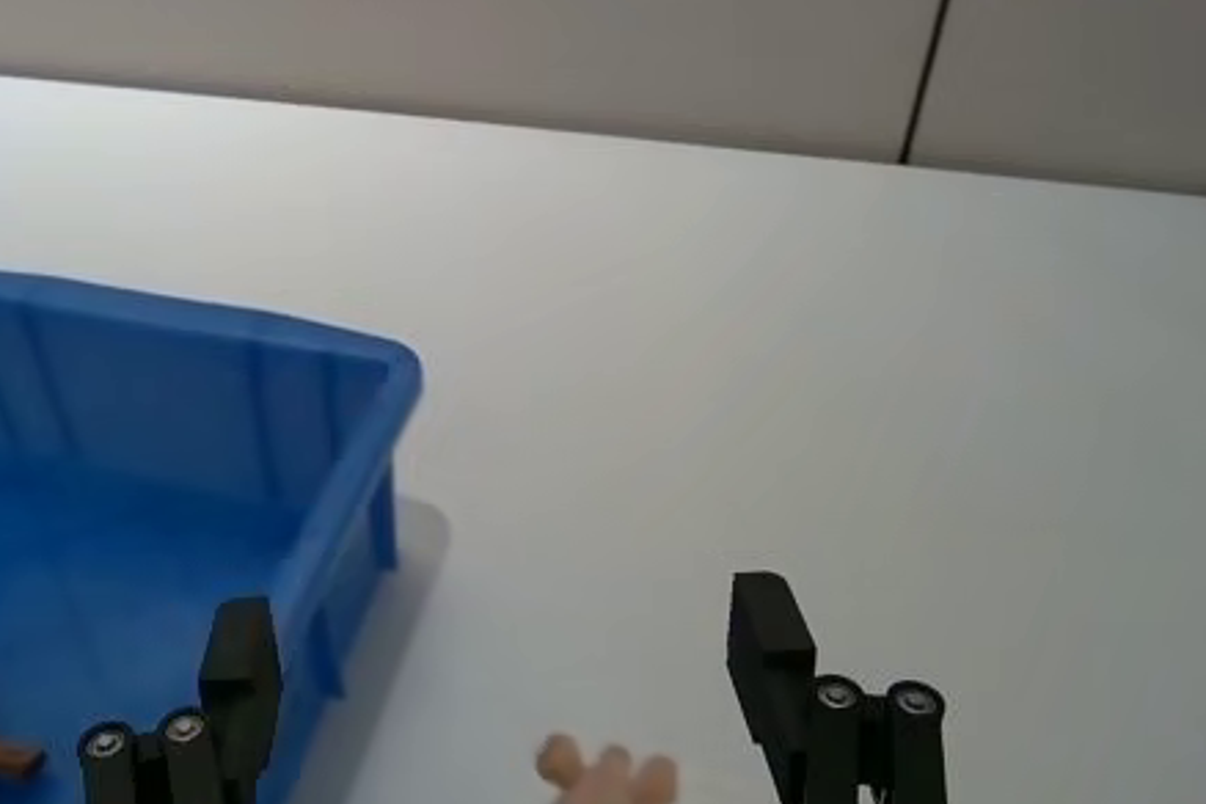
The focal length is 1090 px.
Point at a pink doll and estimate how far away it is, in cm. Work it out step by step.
Location: (607, 777)
Endpoints: (547, 783), (678, 795)
Apparent size = √((678 - 547)² + (795 - 783)²) = 132 px
Physical size ≈ 3.5 cm
Depth = focal length · physical size / apparent size = 1090 · 3.5 / 132 = 28.9 cm
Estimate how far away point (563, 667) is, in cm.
31.8
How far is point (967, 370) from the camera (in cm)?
42.1
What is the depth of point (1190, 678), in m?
0.315
